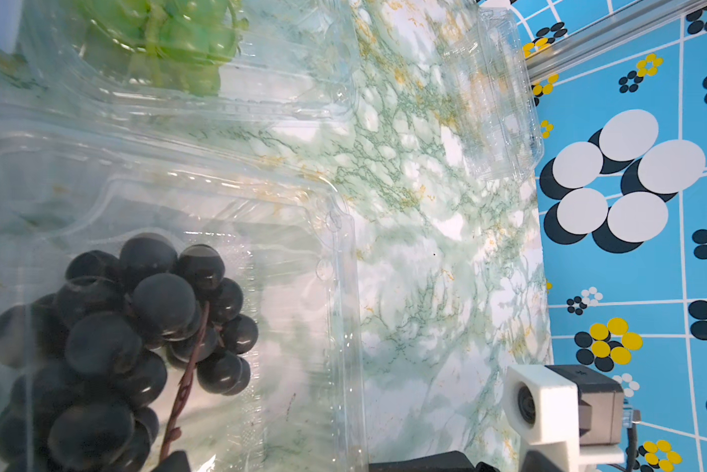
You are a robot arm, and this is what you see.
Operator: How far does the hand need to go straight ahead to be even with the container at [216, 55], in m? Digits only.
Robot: 0.142
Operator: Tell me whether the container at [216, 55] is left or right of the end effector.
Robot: left
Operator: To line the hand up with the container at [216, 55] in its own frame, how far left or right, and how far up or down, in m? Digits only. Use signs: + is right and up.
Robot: -0.068, 0.105
